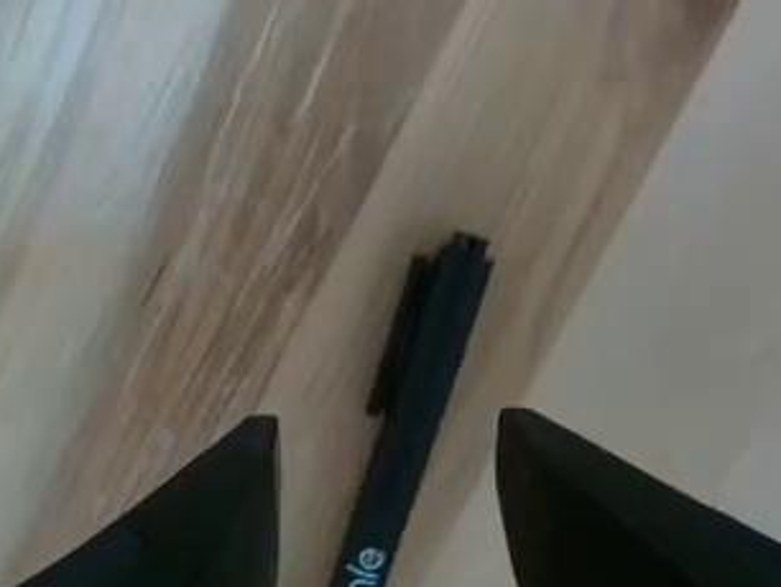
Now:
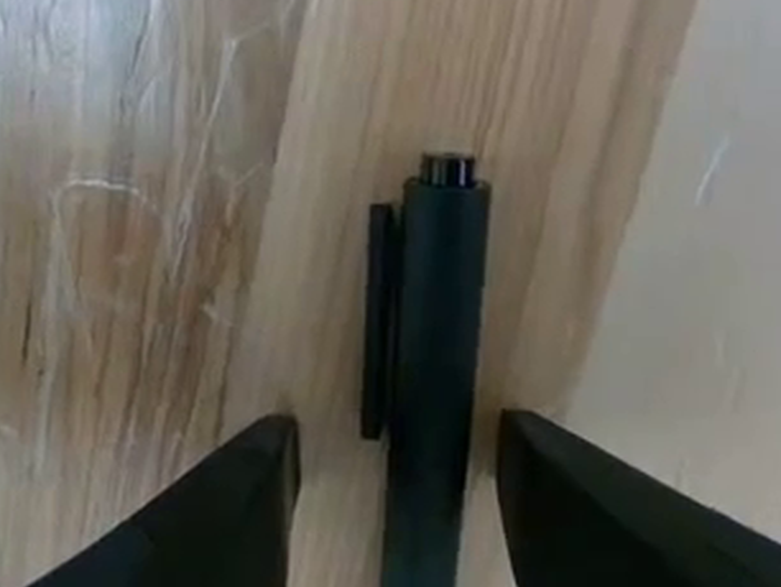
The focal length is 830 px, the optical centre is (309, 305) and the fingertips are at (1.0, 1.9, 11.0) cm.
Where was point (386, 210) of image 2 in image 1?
[423, 261]
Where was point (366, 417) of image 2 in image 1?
[372, 399]
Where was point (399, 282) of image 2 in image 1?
[419, 312]
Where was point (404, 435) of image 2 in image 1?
[397, 411]
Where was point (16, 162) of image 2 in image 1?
[190, 161]
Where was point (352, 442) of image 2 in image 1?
[358, 415]
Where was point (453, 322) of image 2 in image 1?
[447, 346]
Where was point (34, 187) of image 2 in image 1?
[197, 180]
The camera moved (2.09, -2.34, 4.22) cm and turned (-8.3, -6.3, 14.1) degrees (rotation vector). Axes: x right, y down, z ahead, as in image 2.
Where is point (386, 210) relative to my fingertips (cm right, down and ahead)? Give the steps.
In image 1: (423, 261)
Lens distortion: small
Corrected for the turn = (423, 261) rotated by (8.3, 6.3, -14.1) degrees = (490, 98)
Shift in y = 98 - 210 = -112 px
Pixels from centre = 98 - 305 = -207 px
Depth = (focal length * move down - pixels from centre * move ahead) / shift = (830 * (-2.34) - (-207) * 4.22) / (-112) = (-1942.2 - (-873.54)) / (-112) = -1068.66 / (-112) = 9.5 cm
Right of the camera = (x - centre x) * depth / focal length = (386 - 309) * 9.5 / 830 = 0.9 cm
Down from the camera = (y - centre y) * depth / focal length = (210 - 305) * 9.5 / 830 = -1.1 cm
Offset = (right, down, depth) - fingertips = (0.9, -1.1, 9.5) - (1.0, 1.9, 11.0) = (-0.1, -3.0, -1.5) cm
Would closing now pinch that exact spot? no
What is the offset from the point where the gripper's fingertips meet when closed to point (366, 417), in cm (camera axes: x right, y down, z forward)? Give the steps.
In image 1: (372, 399)
Lens distortion: small
Corrected for the turn = (372, 399) rotated by (8.3, 6.3, -14.1) degrees = (470, 250)
Shift in y = 250 - 417 = -167 px
Pixels from centre = 250 - 305 = -55 px
Depth = (focal length * move down - pixels from centre * move ahead) / shift = (830 * (-2.34) - (-55) * 4.22) / (-167) = (-1942.2 - (-232.1)) / (-167) = -1710.1 / (-167) = 10.2 cm
Right of the camera = (x - centre x) * depth / focal length = (366 - 309) * 10.2 / 830 = 0.7 cm
Down from the camera = (y - centre y) * depth / focal length = (417 - 305) * 10.2 / 830 = 1.4 cm
Offset = (right, down, depth) - fingertips = (0.7, 1.4, 10.2) - (1.0, 1.9, 11.0) = (-0.3, -0.5, -0.8) cm
Would closing now pinch that exact spot? yes
